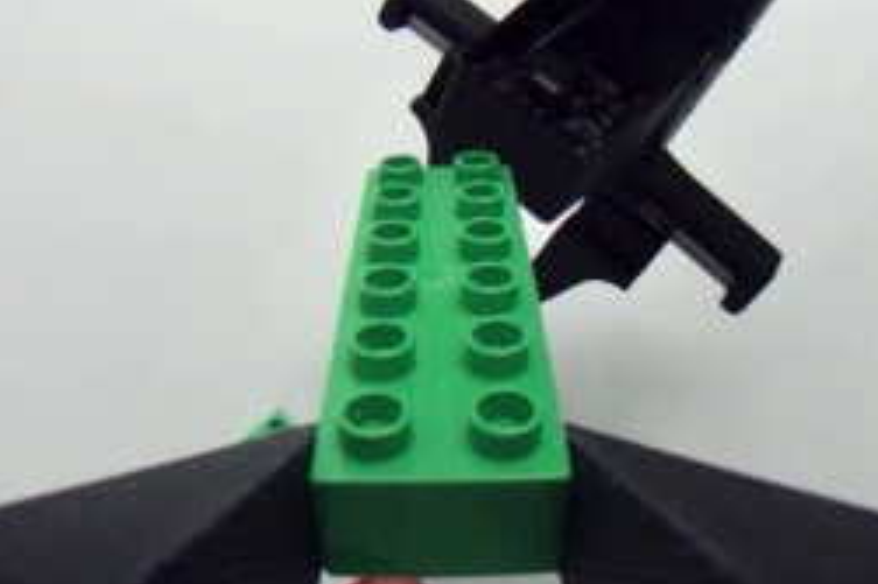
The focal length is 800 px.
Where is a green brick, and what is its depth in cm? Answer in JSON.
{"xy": [439, 470], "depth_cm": 9.4}
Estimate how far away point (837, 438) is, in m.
0.326
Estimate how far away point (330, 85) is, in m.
0.432
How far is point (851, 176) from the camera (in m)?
0.400
